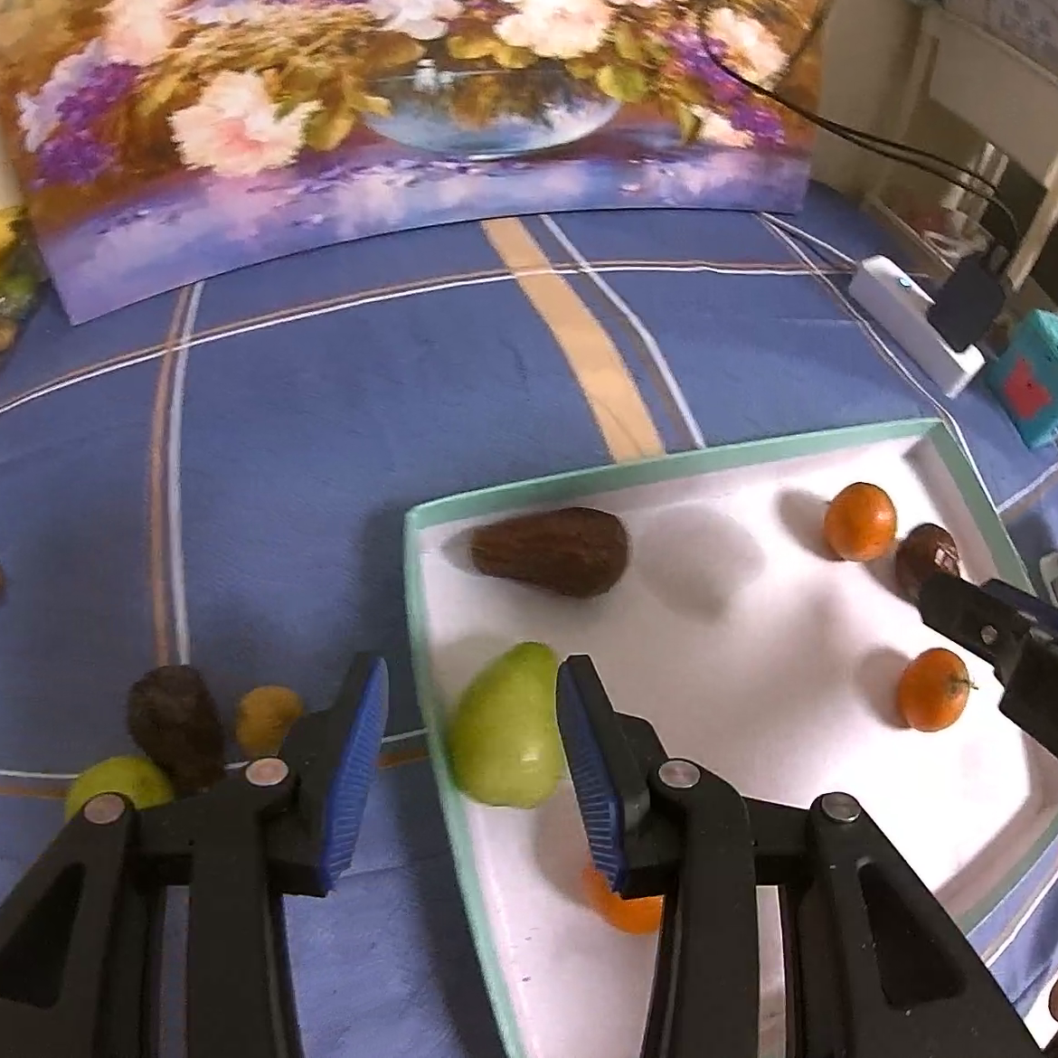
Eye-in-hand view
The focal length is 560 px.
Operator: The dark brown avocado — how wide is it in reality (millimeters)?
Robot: roughly 30 millimeters
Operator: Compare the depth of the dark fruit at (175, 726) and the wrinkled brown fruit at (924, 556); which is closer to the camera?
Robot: The dark fruit is closest.
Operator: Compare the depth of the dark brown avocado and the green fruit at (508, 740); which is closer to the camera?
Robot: Closer: the green fruit
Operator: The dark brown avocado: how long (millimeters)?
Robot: Somewhere around 58 millimeters.
